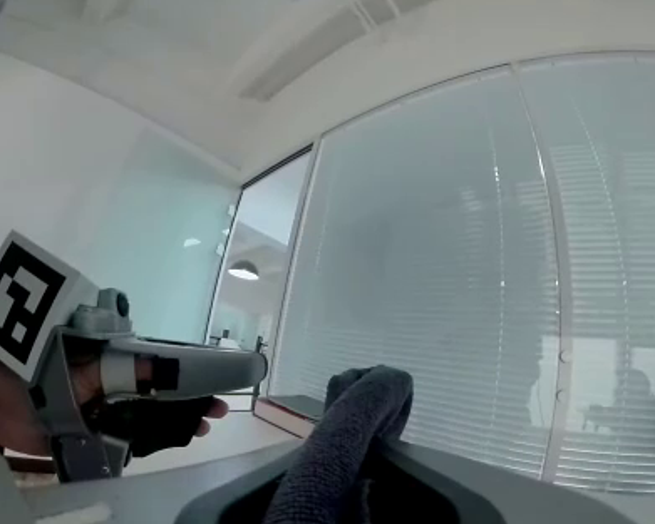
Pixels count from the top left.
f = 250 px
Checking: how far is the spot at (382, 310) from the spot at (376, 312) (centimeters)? Roughly 2.8 centimeters.
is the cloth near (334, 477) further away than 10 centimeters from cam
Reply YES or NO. NO.
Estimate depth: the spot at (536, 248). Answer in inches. 23.1 inches, roughly.
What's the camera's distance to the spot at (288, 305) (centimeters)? 121.3 centimeters from the camera.
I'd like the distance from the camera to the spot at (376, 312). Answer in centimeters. 87.0 centimeters, roughly.
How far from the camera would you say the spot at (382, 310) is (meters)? 0.854 meters or so.
